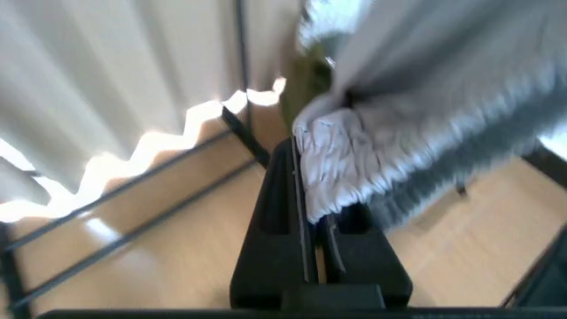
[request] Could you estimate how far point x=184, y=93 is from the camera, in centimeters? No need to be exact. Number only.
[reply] 93
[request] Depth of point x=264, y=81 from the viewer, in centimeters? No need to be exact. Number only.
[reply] 109
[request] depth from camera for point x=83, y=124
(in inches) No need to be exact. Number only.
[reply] 30
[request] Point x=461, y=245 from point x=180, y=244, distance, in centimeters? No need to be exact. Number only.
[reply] 81
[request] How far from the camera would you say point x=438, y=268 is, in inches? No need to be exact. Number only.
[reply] 32
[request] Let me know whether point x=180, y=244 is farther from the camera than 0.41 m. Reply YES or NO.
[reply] YES.
